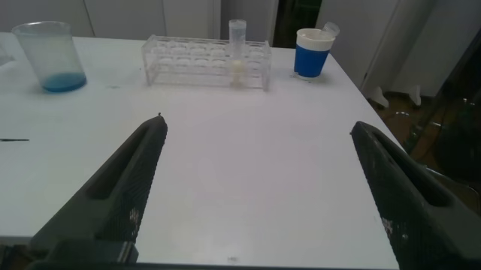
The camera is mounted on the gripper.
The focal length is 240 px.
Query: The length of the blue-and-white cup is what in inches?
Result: ~4.0 inches
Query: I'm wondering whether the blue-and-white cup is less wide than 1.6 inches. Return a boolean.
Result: False
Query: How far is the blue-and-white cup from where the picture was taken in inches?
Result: ~18.7 inches
